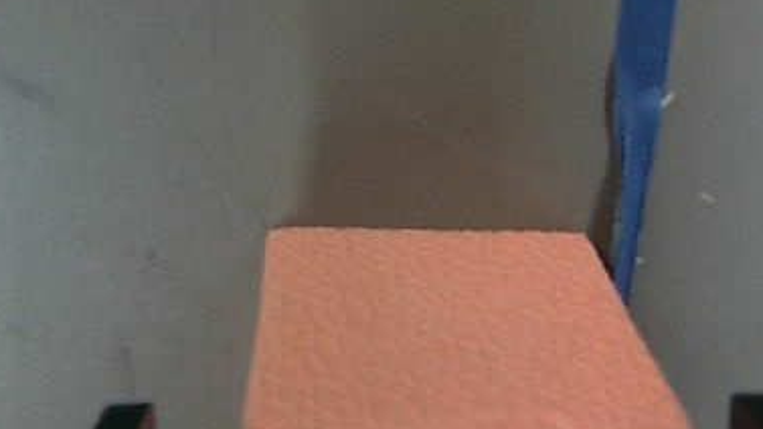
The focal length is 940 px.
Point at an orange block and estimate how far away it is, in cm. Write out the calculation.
Pixel: (458, 401)
Edge pixels: (247, 396), (672, 396)
Size in pixels = 672 − 247 = 425 px
Actual size ≈ 5.8 cm
Depth = focal length × actual size ÷ size in pixels = 940 × 5.8 ÷ 425 = 12.8 cm
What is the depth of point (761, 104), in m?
0.171
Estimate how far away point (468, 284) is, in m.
0.158
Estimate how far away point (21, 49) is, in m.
0.165
